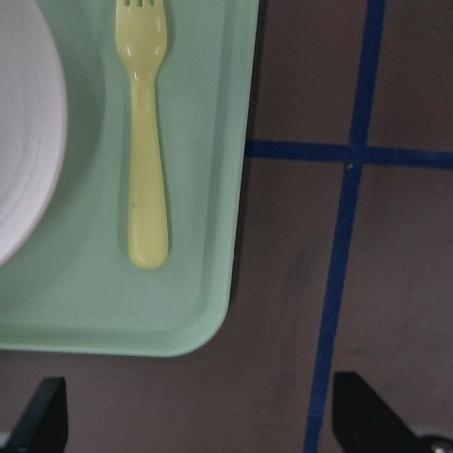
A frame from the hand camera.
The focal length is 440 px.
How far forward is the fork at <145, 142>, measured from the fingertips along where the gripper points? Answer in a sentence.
For the fingertips to be even with the fork at <145, 142>, the arm must advance 3.0 in.

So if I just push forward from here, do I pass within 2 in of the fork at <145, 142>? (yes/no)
No.

